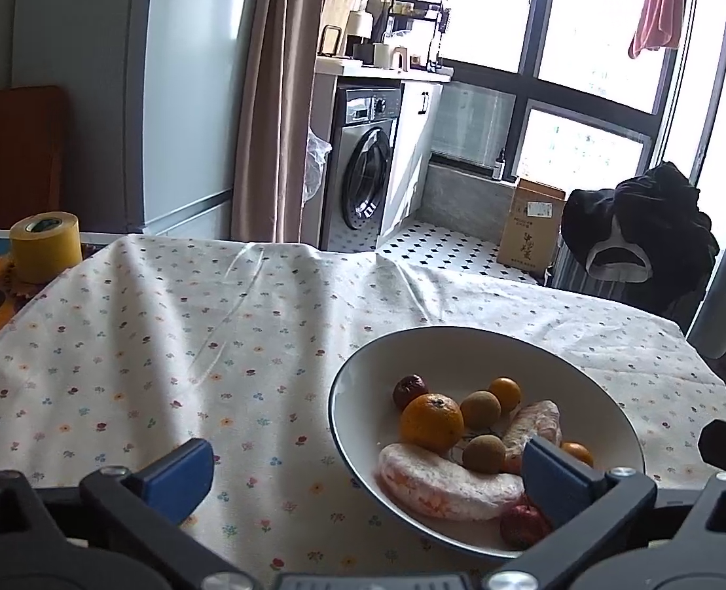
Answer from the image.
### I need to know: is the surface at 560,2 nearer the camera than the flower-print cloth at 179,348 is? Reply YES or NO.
NO

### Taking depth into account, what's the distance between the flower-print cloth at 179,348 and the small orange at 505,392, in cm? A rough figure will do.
The small orange at 505,392 lies at a distance from the flower-print cloth at 179,348 of about 24 centimeters.

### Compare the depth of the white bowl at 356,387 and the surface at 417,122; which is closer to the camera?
In the comparison between the white bowl at 356,387 and the surface at 417,122, the closer to the camera is the white bowl at 356,387.

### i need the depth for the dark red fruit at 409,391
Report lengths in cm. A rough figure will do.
The z-distance from the camera to the dark red fruit at 409,391 is 31 centimeters.

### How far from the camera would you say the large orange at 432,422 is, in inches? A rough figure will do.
The distance from the camera to the large orange at 432,422 is 11 inches.

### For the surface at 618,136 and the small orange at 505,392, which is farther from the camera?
Of the surface at 618,136 and the small orange at 505,392, the one farther from the camera is the surface at 618,136.

